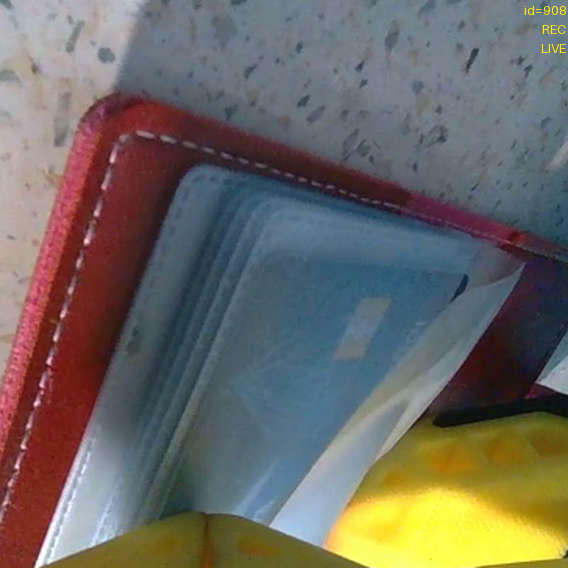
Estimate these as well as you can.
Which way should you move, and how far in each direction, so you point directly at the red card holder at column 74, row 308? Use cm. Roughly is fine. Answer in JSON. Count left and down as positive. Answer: {"left_cm": 1, "down_cm": -4}
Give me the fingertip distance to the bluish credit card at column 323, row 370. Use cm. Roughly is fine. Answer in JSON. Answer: {"result_cm": 3}
